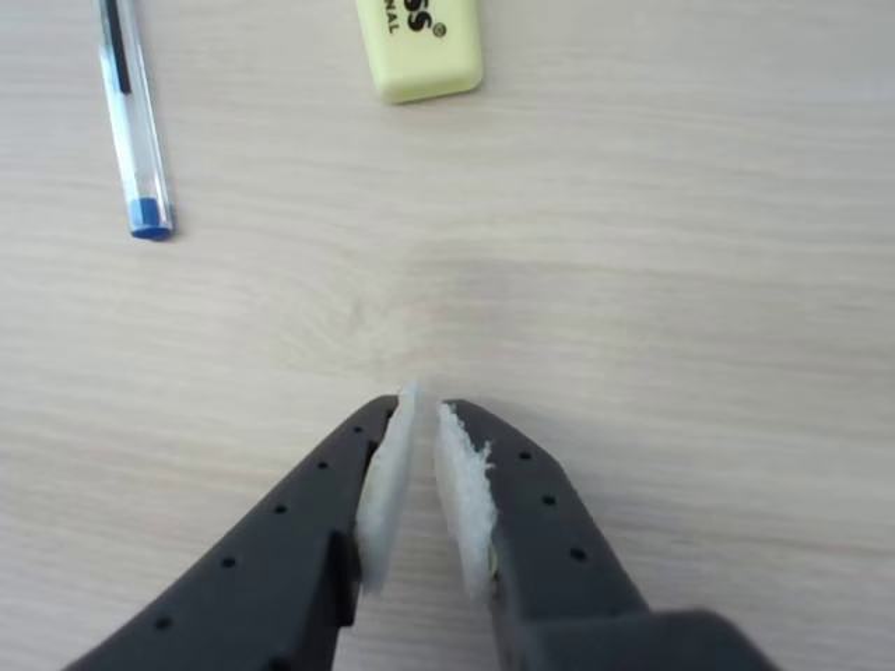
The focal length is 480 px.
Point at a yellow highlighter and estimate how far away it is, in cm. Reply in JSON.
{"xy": [421, 49], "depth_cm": 12.5}
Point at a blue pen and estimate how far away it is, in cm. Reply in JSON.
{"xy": [133, 119], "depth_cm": 14.0}
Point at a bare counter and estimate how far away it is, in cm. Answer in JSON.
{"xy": [673, 280], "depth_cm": 12.8}
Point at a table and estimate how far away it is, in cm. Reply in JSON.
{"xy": [673, 250], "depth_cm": 12.8}
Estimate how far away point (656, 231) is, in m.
0.129
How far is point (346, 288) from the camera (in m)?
0.135
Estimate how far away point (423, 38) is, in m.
0.124
